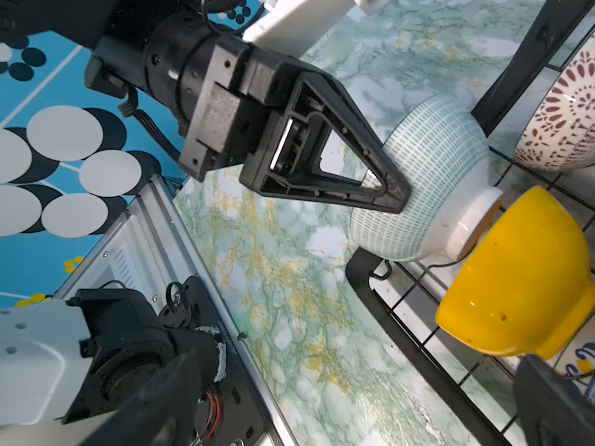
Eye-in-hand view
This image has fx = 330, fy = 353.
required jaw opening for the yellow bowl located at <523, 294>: 71 millimeters
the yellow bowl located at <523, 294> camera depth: 182 millimeters
